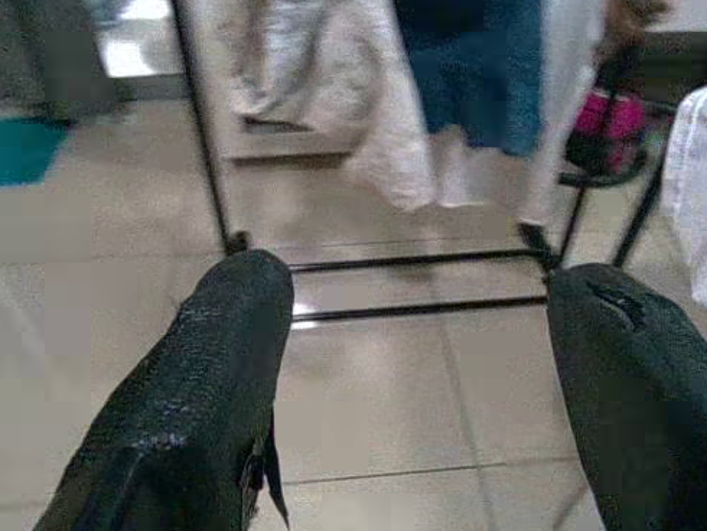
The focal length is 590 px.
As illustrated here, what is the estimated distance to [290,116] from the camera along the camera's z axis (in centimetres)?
81.9

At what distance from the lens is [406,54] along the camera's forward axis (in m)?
0.787

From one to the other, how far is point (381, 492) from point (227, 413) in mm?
880

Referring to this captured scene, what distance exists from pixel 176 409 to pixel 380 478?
891 mm

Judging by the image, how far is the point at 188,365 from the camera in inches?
2.60

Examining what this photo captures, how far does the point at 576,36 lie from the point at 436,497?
676mm

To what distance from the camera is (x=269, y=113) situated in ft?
2.499

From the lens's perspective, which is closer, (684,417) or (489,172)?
(684,417)

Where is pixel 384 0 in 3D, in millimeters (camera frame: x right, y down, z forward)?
(36, -305, 662)

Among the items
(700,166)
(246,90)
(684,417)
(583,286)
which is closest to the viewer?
(684,417)

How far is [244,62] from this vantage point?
2.491ft

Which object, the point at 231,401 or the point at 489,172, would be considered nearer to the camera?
the point at 231,401

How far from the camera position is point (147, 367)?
0.068 meters

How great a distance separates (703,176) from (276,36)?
1.635ft

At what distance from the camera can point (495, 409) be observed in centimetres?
97.1

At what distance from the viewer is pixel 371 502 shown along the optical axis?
87.2 cm

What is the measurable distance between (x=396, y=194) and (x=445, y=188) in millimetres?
142

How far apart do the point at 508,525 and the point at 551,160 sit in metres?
0.536

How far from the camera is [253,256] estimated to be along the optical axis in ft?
0.324

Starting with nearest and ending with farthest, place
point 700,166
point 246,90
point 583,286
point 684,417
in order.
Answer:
point 684,417 < point 583,286 < point 700,166 < point 246,90

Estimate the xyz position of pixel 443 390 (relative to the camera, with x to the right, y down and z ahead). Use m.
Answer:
(0.153, 0.213, 0.993)

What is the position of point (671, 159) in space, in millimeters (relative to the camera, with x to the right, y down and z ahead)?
(219, -73, 391)

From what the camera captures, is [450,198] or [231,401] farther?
[450,198]
